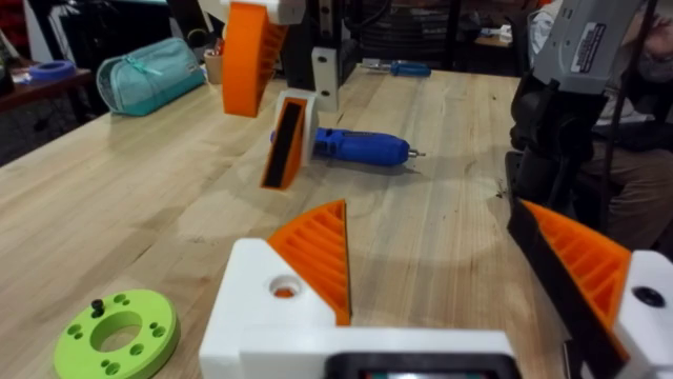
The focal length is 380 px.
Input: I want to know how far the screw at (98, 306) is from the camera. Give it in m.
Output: Maybe 0.312 metres.
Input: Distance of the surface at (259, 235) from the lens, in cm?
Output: The depth is 43.2 centimetres.
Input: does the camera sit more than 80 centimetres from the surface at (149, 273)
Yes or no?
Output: no
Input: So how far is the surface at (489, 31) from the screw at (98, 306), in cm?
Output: About 190.7 centimetres.
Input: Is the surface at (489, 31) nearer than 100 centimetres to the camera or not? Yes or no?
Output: no
